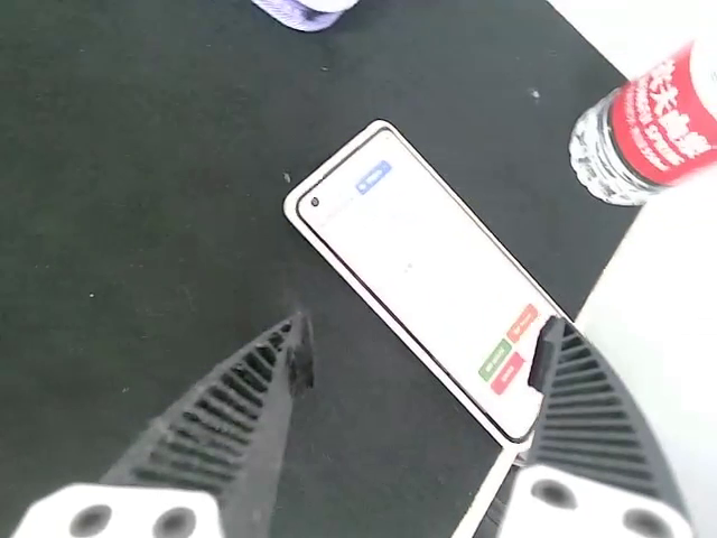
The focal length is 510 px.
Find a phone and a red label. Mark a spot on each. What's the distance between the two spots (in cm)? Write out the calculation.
Phone: at (415, 270), depth ≈ 24.3 cm
Red label: at (650, 124), depth ≈ 24.6 cm
Difference in the image plane ≈ 13.3 cm
Depth difference = 24.6 − 24.3 = 0.3 cm
Distance = √(difference in the image plane² + depth difference²) = √(13.3² + 0.3²) = 13.3 cm
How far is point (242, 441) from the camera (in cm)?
9.0
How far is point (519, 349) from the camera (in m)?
0.252
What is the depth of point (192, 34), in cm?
23.9
